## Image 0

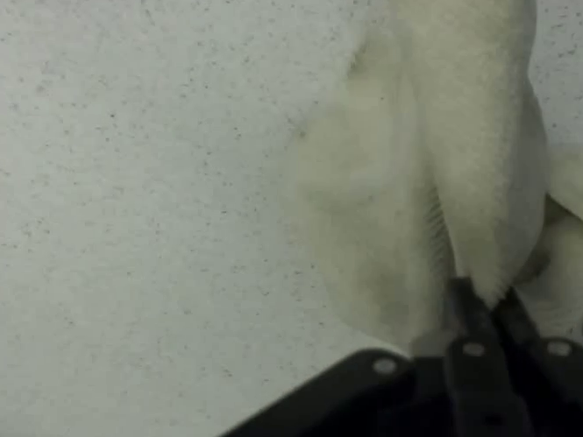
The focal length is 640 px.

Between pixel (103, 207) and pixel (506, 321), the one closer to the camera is pixel (506, 321).
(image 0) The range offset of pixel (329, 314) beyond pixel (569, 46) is 3.9 inches.
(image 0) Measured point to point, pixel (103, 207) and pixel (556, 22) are 10.4 inches apart.
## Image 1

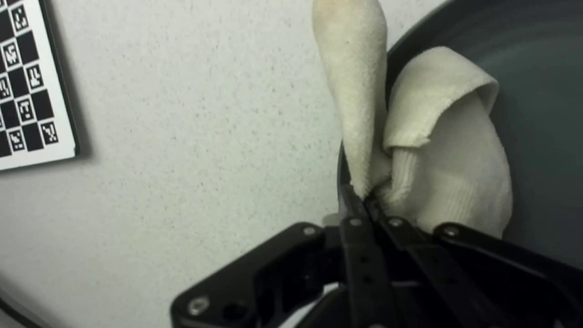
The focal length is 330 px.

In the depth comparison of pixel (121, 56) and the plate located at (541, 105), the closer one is the plate located at (541, 105).
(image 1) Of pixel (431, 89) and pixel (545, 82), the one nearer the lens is pixel (431, 89).
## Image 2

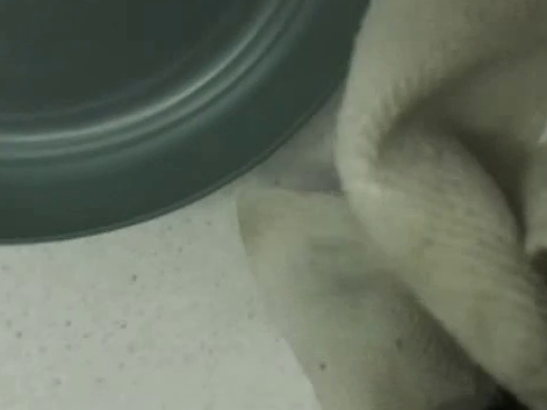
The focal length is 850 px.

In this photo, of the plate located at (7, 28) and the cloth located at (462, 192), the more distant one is the plate.
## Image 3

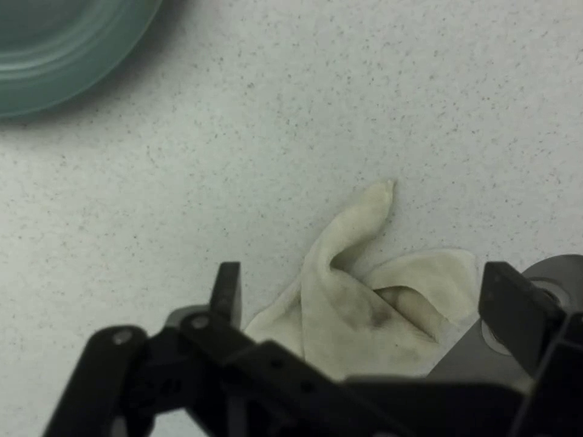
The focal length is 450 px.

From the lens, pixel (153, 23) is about 10.6 inches away.
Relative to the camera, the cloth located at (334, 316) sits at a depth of 12.8 inches.
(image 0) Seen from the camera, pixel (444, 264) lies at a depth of 6.9 inches.
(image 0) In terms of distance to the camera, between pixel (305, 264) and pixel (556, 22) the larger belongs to pixel (305, 264).
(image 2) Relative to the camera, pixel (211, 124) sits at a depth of 12.5 inches.
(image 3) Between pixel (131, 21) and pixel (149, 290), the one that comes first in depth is pixel (131, 21).
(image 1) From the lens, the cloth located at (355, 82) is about 5.8 inches away.
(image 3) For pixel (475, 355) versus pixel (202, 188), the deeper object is pixel (475, 355).
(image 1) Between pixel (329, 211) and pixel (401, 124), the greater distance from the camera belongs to pixel (329, 211).
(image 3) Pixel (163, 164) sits 11.9 inches from the camera.
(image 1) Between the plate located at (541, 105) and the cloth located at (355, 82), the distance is 5.8 inches.
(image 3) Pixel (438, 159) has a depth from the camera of 12.5 inches.
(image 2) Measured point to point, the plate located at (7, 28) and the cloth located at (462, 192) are 7.8 inches apart.
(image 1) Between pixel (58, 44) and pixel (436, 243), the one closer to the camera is pixel (436, 243).
